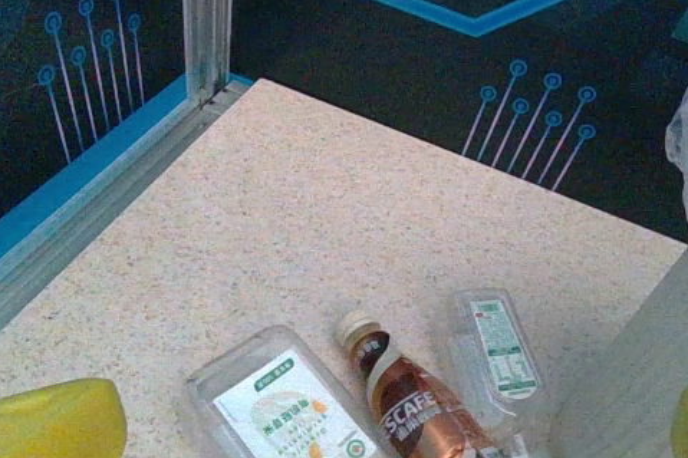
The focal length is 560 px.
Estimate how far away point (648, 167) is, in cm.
58.6
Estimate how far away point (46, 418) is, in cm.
7.6
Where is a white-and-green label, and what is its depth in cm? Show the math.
Location: (512, 372)
Edges: (480, 301), (523, 398)
Size in pixels = sqrt((523 - 480)^2 + (398 - 301)^2) = 106 px
Physical size: about 7.6 cm
Distance from the camera = focal length * physical size / size in pixels = 560 * 7.6 / 106 = 40.2 cm
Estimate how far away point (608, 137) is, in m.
0.580
